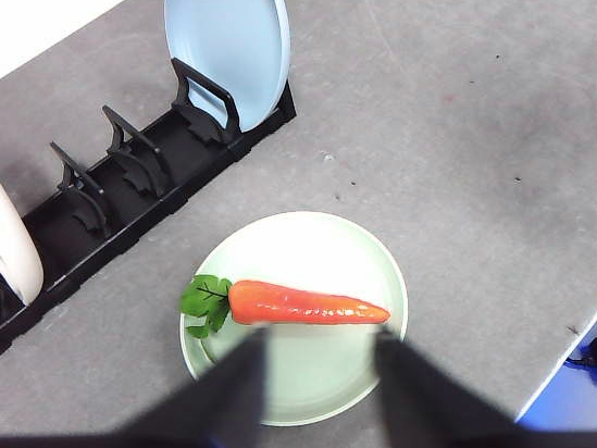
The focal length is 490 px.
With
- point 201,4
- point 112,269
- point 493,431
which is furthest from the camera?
point 201,4

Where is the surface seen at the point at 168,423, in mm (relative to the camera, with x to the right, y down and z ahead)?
(-21, 33, 81)

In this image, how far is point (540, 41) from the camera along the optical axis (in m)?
0.589

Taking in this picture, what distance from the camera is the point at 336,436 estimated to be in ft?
1.266

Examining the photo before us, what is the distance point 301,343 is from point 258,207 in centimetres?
16.4

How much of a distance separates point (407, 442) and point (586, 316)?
37.4 centimetres

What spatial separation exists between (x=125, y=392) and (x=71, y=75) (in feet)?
1.557

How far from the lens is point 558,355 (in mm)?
387

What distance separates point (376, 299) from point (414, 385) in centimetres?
34.8

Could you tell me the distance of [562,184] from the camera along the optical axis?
474mm

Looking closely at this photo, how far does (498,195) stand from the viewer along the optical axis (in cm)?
48.1

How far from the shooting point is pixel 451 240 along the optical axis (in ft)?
1.517

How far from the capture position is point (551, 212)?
46.0cm

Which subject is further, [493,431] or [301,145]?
[301,145]

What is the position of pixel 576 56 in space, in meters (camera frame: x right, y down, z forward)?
(0.322, -0.194, 0.566)

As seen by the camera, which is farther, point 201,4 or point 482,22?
point 482,22

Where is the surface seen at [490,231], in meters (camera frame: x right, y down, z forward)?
(0.182, 0.007, 0.461)

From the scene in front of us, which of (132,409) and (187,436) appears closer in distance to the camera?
(187,436)

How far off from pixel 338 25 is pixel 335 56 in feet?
0.202

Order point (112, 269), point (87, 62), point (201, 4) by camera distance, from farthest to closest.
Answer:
point (87, 62), point (201, 4), point (112, 269)

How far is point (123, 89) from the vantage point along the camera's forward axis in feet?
2.217

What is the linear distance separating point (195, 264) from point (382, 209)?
19.7 cm

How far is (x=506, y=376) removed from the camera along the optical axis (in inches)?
15.16
